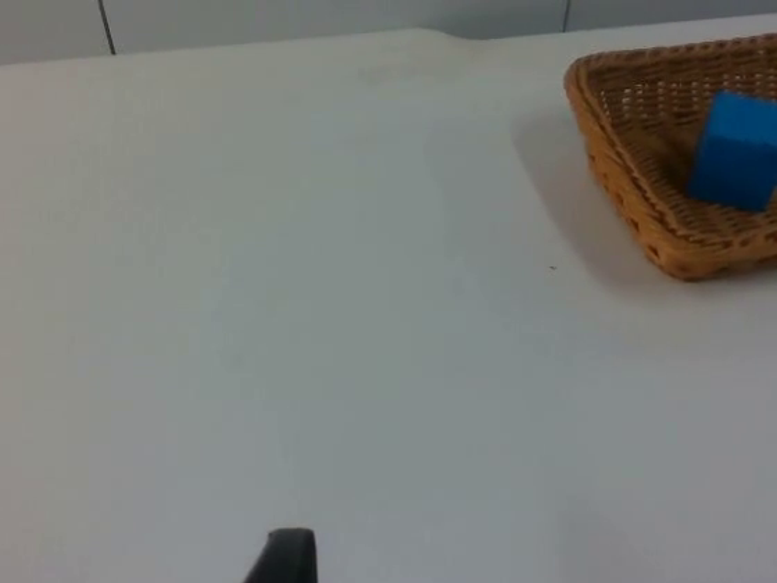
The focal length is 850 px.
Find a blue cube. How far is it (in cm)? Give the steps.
Pixel: (736, 170)
Opposite edges: (727, 204), (753, 97)
Span in the image = sqrt((753 - 727)^2 + (204 - 97)^2) = 110 px
Real span ≈ 6.9 cm
Distance = focal length * real span / span in the image = 850 * 6.9 / 110 = 53.3 cm
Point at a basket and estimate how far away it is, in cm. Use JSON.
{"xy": [640, 103], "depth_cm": 61.3}
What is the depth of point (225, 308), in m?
0.539
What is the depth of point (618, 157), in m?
0.533
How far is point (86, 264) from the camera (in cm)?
56.9
